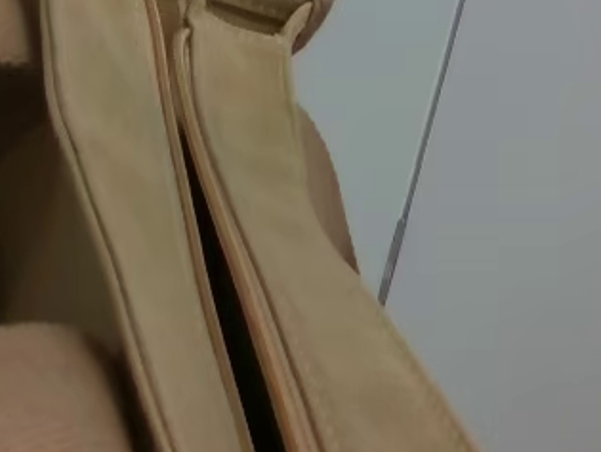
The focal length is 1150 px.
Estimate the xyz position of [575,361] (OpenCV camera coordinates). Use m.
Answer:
(0.130, 0.064, 0.550)

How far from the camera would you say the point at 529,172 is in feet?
1.90

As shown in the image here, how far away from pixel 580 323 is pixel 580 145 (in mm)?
87

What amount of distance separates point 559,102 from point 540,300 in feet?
0.33

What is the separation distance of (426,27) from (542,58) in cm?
7.2

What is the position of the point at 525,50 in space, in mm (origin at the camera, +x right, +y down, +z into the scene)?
(116, -91, 590)

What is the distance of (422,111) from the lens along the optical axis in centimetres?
61.7

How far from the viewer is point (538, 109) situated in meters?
0.58

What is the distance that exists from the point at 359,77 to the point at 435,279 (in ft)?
0.41

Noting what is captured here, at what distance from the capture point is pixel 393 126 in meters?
0.62

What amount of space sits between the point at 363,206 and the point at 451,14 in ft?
0.38

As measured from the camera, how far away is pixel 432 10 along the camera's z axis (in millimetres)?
624

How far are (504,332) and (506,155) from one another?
90 millimetres

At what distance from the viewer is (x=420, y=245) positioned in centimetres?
60.5

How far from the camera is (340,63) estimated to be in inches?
25.62

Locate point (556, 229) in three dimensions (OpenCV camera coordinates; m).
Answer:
(0.125, 0.002, 0.566)

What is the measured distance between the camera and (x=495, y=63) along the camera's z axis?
59.8cm

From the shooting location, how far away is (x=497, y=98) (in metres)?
0.59
